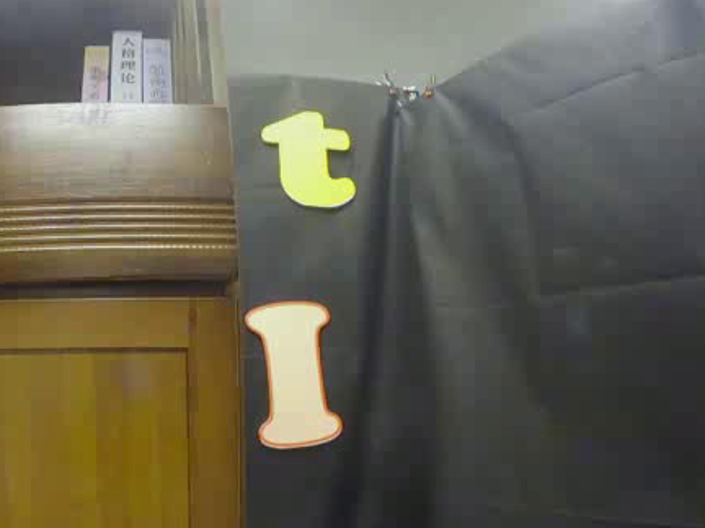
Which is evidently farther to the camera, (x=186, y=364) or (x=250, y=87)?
(x=250, y=87)

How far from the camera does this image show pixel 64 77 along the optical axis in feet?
2.342

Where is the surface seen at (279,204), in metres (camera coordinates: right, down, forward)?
(-0.164, -0.161, 1.234)

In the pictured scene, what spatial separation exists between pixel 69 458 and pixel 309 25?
141.0cm

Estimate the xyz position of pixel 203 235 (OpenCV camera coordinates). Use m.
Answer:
(-0.094, -0.022, 0.328)

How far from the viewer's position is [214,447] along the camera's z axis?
0.296m

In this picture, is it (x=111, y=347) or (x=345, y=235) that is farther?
(x=345, y=235)

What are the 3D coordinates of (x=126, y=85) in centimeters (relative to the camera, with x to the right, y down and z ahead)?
(-26.0, -27.5, 59.6)

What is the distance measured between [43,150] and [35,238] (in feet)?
0.245

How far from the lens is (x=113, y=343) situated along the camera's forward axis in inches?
11.21

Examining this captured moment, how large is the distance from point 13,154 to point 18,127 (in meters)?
0.025

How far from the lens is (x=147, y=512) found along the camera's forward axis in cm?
26.8

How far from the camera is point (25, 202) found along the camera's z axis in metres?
0.285

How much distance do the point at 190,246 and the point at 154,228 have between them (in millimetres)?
27

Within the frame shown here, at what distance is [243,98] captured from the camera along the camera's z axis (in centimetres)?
128.2

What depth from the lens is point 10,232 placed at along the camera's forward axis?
0.903ft

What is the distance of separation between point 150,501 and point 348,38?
4.690 ft

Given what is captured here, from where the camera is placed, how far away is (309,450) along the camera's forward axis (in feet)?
3.469

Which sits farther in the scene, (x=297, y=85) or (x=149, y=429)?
(x=297, y=85)

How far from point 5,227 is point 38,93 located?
58.8cm

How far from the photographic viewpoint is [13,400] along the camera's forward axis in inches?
9.80
